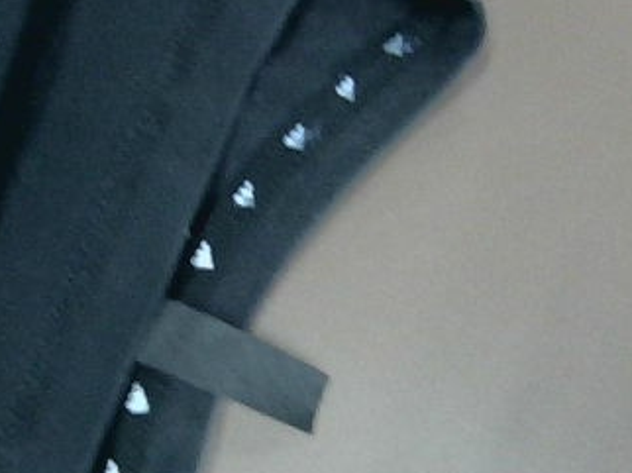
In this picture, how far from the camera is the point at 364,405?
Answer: 9.2 inches
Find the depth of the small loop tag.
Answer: 8.9 inches
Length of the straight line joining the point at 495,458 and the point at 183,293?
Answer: 3.8 inches
